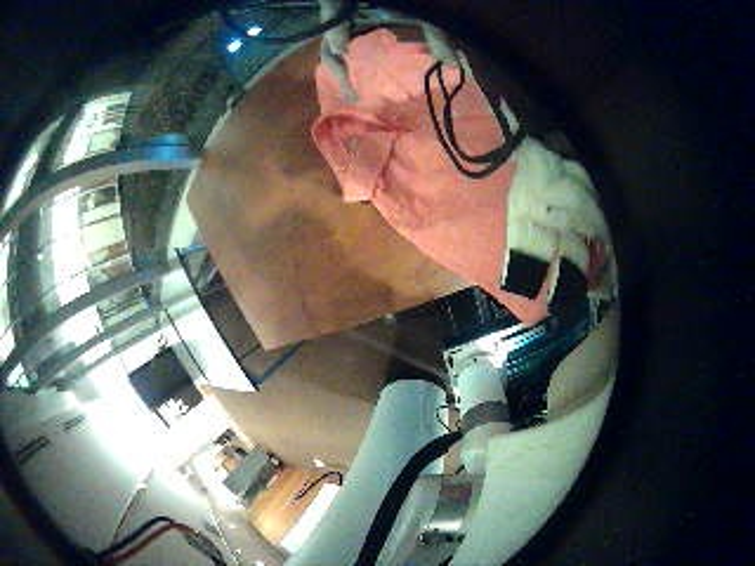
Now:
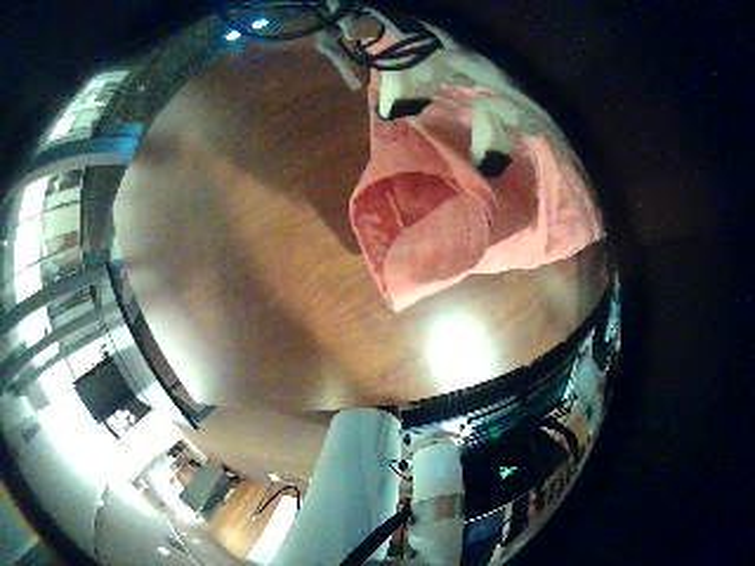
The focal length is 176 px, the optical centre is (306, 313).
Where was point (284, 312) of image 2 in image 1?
[347, 238]
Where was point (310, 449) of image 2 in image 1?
[355, 431]
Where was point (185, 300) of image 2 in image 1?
[271, 249]
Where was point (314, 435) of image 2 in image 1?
[360, 415]
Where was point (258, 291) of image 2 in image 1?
[330, 227]
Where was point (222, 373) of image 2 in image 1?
[298, 303]
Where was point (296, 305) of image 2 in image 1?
[355, 231]
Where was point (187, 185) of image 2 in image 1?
[272, 169]
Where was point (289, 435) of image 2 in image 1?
[336, 414]
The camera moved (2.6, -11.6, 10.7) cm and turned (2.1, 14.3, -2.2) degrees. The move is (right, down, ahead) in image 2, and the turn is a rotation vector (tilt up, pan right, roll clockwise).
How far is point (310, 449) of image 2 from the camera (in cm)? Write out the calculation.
In image 1: (355, 431)
Lens distortion: too large to triangulate
Estimated depth ≈ 174.3 cm
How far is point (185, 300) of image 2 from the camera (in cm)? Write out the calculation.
In image 1: (271, 249)
Lens distortion: too large to triangulate
Estimated depth ≈ 24.5 cm
